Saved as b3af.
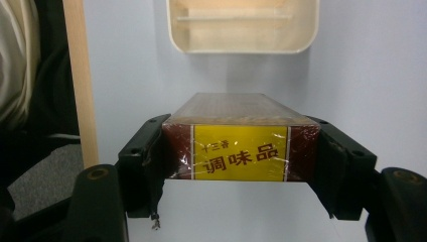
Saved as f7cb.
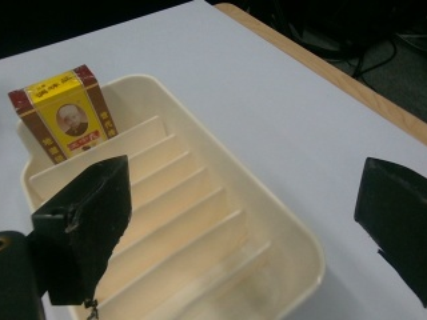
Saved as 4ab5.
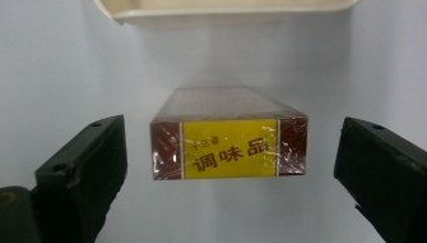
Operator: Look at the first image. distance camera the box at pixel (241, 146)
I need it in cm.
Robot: 7.2 cm
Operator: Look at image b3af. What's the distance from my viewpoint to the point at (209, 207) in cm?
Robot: 33.7 cm
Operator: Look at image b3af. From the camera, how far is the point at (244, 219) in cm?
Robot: 34.3 cm
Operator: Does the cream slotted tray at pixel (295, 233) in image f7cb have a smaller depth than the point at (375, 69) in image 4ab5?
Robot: yes
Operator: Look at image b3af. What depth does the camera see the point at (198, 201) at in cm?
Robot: 33.5 cm
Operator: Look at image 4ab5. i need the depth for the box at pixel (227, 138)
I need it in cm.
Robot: 10.2 cm
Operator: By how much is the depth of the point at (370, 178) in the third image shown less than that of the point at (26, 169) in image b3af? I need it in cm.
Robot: 32.8 cm
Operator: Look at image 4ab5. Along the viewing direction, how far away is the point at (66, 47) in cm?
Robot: 20.8 cm
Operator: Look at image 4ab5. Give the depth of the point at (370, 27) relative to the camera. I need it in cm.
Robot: 21.9 cm
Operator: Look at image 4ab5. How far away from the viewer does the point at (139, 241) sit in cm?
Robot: 24.3 cm
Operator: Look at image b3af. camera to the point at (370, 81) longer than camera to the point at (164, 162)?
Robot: yes
